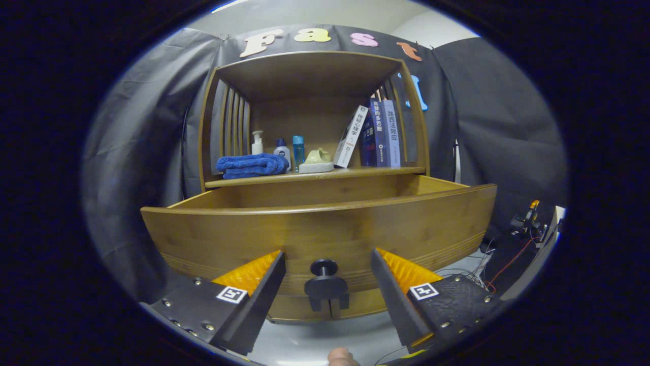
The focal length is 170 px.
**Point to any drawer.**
(325,229)

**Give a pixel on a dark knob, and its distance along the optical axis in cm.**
(325,281), 11.8 centimetres

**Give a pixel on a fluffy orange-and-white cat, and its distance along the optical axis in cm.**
Fluffy orange-and-white cat not visible

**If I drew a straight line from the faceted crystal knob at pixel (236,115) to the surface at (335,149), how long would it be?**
Not in the image

